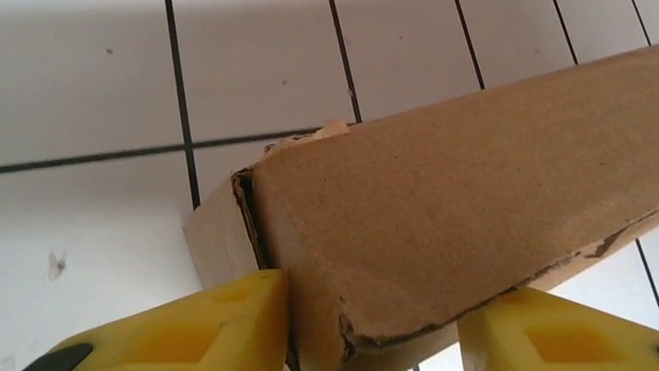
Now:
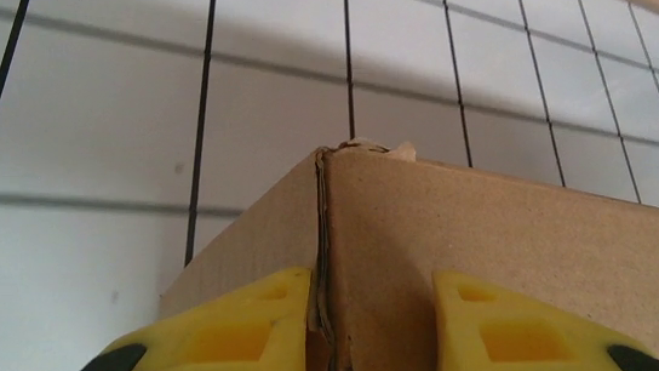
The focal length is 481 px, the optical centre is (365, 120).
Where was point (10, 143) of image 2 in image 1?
out of view
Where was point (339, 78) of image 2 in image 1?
out of view
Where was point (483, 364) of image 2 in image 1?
on the gripper
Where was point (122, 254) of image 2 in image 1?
[108, 16]
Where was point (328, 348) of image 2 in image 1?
on the gripper
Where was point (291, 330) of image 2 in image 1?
on the gripper
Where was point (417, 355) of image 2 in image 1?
on the gripper
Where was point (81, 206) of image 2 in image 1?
out of view
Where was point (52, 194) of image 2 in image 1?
out of view
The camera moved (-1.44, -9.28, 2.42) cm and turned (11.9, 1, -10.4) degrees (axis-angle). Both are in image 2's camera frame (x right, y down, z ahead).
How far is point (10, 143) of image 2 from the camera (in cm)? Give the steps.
In image 1: out of view, so can't triangulate
Depth ≈ 23.3 cm
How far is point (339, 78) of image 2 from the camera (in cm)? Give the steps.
In image 1: out of view, so can't triangulate
Depth ≈ 34.2 cm
